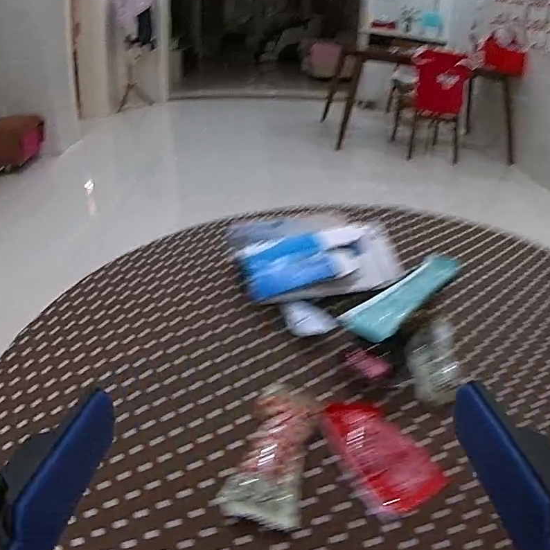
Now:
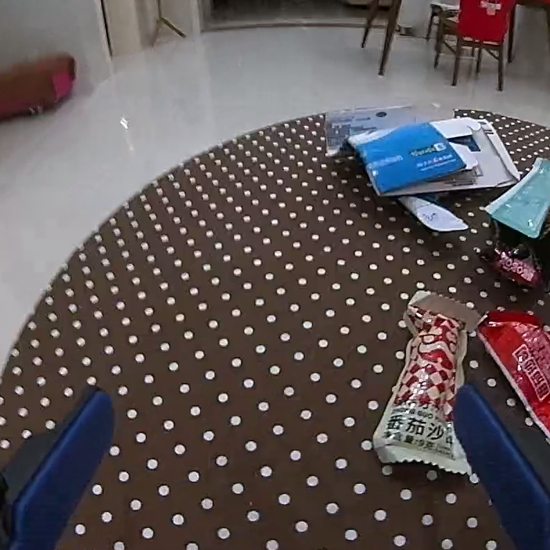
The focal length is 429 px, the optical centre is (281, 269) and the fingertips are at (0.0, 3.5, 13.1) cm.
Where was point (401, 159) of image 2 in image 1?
[280, 270]
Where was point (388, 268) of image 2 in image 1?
[260, 363]
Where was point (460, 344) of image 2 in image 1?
[304, 429]
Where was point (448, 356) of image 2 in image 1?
[291, 438]
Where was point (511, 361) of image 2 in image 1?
[343, 446]
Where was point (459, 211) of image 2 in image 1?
[333, 313]
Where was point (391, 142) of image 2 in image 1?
[276, 253]
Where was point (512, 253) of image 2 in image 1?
[370, 350]
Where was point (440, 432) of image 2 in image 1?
[275, 495]
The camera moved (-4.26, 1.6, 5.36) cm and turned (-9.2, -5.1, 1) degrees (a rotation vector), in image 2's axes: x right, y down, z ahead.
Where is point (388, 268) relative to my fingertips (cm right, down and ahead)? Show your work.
In image 1: (260, 363)
Lens distortion: small
Corrected for the turn = (260, 363) rotated by (9.2, 5.1, -1) degrees = (299, 293)
Disparity in x = 299 - 388 = -89 px
Pixels from centre = 299 - 281 = 18 px
Depth = (focal length * move right - pixels from centre * move ahead) / disparity = (429 * (-4.26) - 18 * 5.36) / (-89) = (-1827.54 - 96.48) / (-89) = -1924.02 / (-89) = 21.6 cm
Right of the camera: about 5.6 cm
Down from the camera: about -0.1 cm
From the fingertips = (right, down, depth) - fingertips = (5.6, -0.1, 21.6) - (0.0, 3.5, 13.1) = (5.6, -3.6, 8.5) cm
Between the fingers? no
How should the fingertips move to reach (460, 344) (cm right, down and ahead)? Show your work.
In image 1: (304, 429)
Lens distortion: too large to triangulate
Depth by eye: about 16.6 cm
Right of the camera: about 7.5 cm
Down from the camera: about 3.1 cm
From the fingertips = (right, down, depth) - fingertips = (7.5, 3.1, 16.6) - (0.0, 3.5, 13.1) = (7.5, -0.4, 3.5) cm
Between the fingers? no
